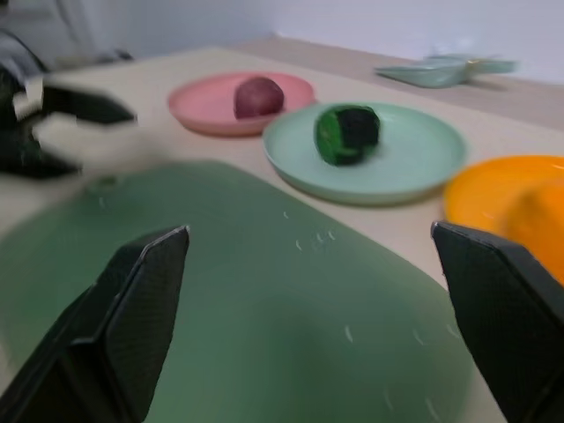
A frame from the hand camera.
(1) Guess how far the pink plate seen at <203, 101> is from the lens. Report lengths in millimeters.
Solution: About 498 millimeters
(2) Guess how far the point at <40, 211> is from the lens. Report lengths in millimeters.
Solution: About 294 millimeters
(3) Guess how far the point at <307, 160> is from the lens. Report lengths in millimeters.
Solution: About 350 millimeters
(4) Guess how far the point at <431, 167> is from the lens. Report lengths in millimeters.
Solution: About 320 millimeters
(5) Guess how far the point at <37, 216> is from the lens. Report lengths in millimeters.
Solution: About 288 millimeters
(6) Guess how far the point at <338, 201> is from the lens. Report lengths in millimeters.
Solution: About 297 millimeters
